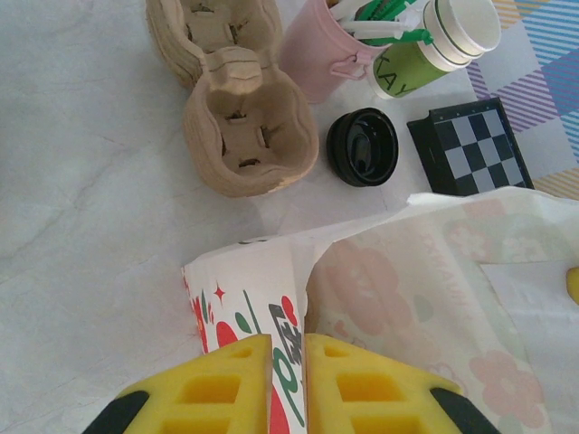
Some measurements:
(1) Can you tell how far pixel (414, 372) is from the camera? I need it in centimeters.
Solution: 6.8 cm
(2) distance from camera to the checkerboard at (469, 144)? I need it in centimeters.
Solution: 50.6 cm
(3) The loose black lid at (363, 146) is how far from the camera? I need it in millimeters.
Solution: 426 mm
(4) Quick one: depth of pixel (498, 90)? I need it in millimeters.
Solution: 646 mm
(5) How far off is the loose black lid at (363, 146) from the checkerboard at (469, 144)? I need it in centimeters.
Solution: 19.0 cm
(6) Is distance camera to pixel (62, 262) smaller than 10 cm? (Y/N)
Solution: N
